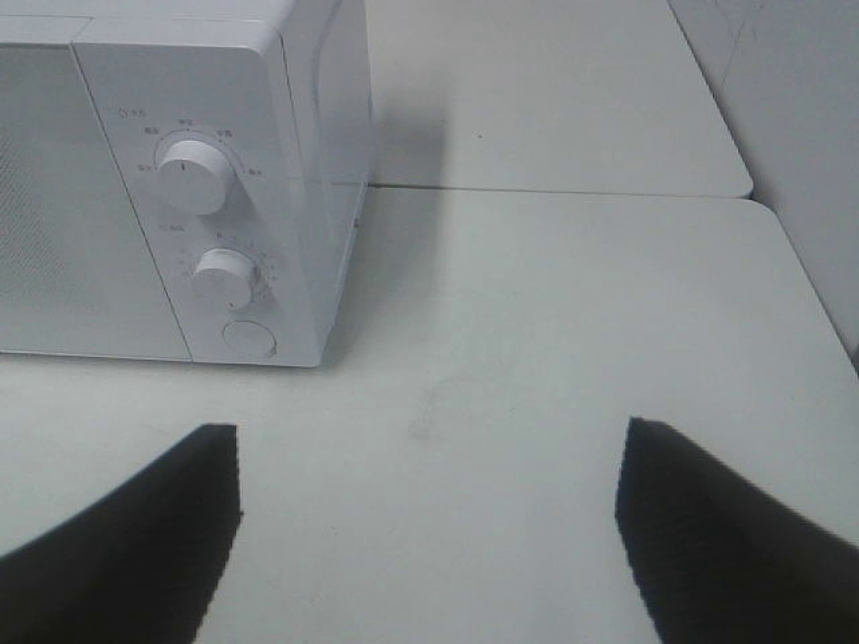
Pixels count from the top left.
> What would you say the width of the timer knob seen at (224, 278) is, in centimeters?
Looks like 3.5 cm.
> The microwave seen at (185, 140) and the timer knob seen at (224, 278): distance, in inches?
That's roughly 3.5 in.
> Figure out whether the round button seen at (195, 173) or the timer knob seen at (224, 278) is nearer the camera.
I'd say the round button.
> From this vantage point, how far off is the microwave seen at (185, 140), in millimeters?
Depth: 354 mm.
